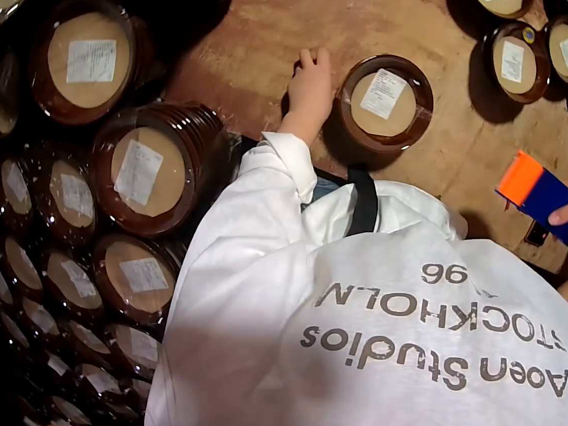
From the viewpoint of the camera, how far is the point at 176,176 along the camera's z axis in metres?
0.353

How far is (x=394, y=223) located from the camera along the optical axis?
1.239ft

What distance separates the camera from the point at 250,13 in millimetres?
437

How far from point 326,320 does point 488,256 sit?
20.6 cm

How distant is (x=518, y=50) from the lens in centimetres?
37.6

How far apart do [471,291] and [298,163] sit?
237 millimetres

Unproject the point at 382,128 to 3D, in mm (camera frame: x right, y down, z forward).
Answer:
(147, -128, 444)

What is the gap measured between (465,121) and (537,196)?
261mm

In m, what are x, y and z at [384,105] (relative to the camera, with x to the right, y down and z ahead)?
(0.151, -0.165, 0.440)

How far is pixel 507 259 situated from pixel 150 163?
1.429 ft

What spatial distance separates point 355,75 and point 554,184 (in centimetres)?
30.3

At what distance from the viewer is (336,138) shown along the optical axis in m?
0.505

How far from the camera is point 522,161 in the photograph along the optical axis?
0.273 m

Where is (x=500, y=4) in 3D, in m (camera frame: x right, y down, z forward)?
(0.347, -0.355, 0.340)

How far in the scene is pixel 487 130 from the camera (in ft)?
1.579

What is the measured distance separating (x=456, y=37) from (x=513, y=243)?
0.481 metres

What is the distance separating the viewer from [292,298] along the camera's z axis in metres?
0.279

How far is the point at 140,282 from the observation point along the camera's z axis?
1.372ft
